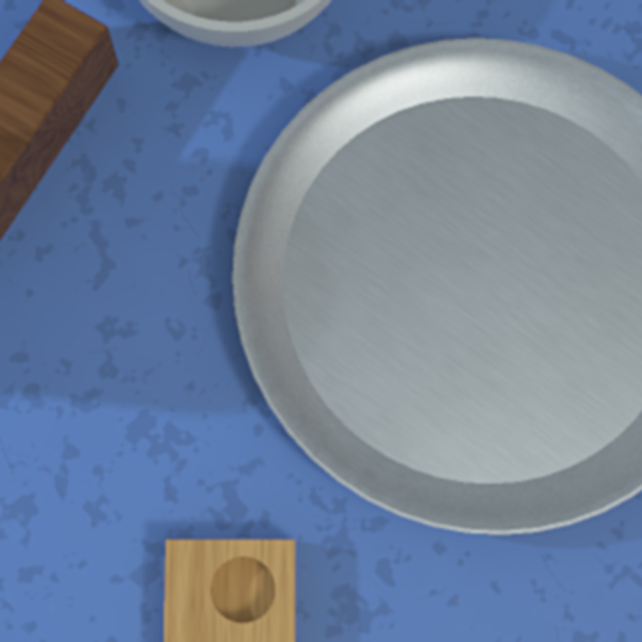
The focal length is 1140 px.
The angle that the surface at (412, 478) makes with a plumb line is 68 degrees.
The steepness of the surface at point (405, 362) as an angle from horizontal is 0 degrees.
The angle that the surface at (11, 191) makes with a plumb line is 0 degrees.
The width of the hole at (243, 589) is 1 inch.
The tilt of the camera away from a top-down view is 12 degrees.
